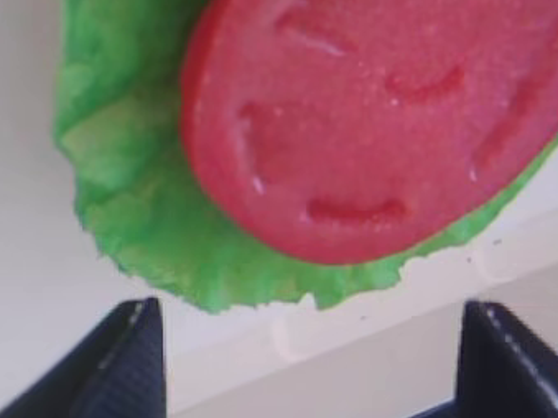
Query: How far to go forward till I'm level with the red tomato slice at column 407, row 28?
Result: 3.4 centimeters
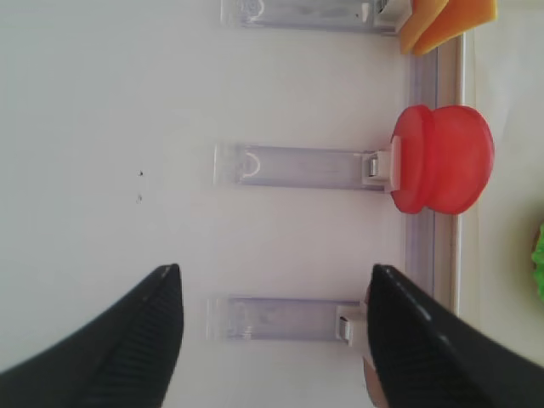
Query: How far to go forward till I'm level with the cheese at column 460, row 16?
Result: 22.3 centimeters
